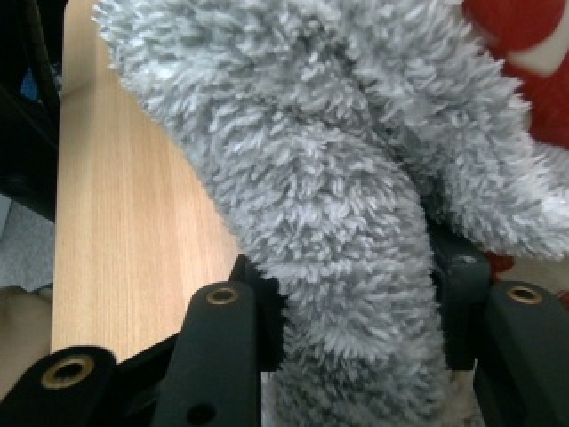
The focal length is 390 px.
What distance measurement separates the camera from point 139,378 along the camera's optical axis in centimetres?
6.6

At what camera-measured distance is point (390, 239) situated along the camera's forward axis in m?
0.071

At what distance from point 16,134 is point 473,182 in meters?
0.308

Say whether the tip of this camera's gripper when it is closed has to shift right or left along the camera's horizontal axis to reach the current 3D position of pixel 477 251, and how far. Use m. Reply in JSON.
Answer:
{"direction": "right", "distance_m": 0.021}

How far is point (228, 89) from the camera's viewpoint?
0.069 m

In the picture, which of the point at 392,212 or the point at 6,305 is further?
the point at 6,305

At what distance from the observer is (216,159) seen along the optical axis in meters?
0.072

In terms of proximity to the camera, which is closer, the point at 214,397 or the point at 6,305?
the point at 214,397

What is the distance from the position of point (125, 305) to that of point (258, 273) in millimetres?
144

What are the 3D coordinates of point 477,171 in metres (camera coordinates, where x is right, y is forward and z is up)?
(0.038, 0.073, 0.008)

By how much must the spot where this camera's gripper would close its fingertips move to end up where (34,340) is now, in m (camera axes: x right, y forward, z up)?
(-0.153, 0.108, -0.060)

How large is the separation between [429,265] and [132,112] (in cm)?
22.3

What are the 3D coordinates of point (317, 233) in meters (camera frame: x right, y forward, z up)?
(0.006, 0.071, -0.004)

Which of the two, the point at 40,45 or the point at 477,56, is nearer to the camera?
the point at 477,56

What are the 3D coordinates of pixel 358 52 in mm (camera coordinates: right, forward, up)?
(13, 66, 28)

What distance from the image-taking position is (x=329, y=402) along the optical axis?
75 mm

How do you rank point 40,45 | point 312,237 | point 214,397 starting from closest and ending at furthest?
point 214,397
point 312,237
point 40,45

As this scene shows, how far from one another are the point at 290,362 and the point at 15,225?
57.58 inches

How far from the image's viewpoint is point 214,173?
74 mm

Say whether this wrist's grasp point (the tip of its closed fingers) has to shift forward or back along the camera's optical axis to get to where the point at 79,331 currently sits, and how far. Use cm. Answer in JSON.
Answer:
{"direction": "forward", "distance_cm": 9.2}

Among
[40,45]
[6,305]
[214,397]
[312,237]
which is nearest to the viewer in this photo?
[214,397]

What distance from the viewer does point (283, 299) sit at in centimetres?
7.8

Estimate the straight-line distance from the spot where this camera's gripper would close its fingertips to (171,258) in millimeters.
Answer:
115

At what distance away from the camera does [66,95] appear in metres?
0.279

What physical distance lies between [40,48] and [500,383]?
1.001 ft

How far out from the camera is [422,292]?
73 mm

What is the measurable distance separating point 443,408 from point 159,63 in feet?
0.275
